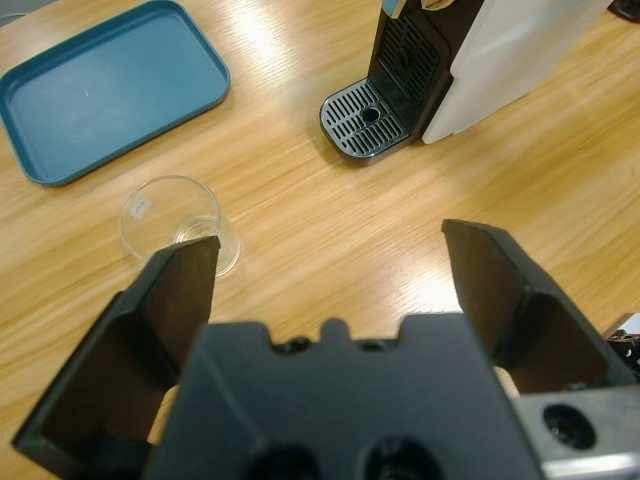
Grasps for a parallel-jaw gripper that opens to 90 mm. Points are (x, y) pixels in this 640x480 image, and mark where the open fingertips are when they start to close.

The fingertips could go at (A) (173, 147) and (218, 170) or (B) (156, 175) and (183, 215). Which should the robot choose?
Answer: B

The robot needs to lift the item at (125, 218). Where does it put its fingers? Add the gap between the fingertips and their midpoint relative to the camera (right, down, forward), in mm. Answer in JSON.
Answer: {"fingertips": [[155, 170], [183, 221]], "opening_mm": 55, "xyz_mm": [-136, -55, 256]}

